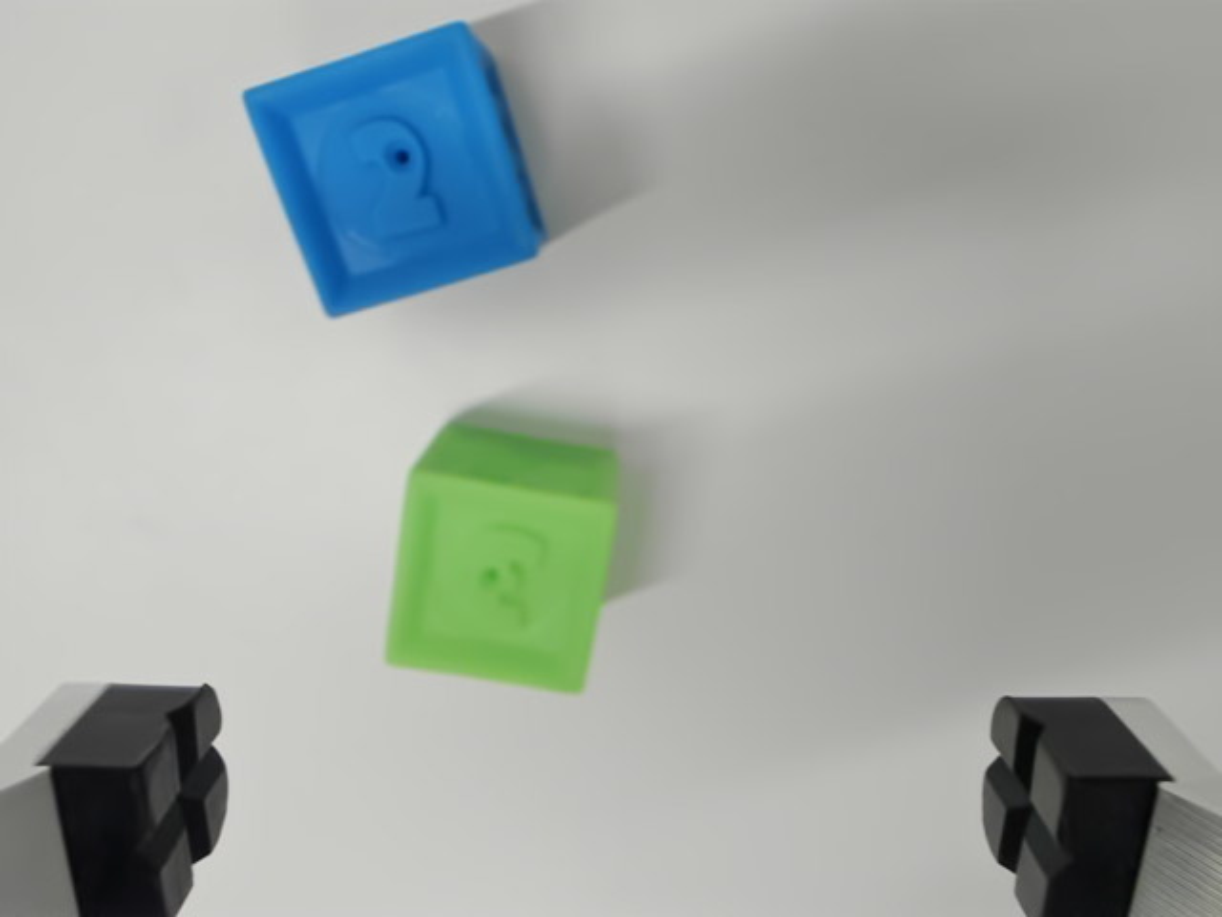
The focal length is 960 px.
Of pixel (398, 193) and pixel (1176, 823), pixel (398, 193) is lower.
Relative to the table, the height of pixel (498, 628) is 5.2 centimetres.
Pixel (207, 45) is 0.0 centimetres above the table.
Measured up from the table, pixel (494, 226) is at 4.8 centimetres.
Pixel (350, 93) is 5.1 centimetres above the table.
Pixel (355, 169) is 5.0 centimetres above the table.
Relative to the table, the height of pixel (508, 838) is 0.0 centimetres.
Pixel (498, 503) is 5.1 centimetres above the table.
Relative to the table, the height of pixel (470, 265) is 5.0 centimetres.
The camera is 28.7 centimetres above the table.
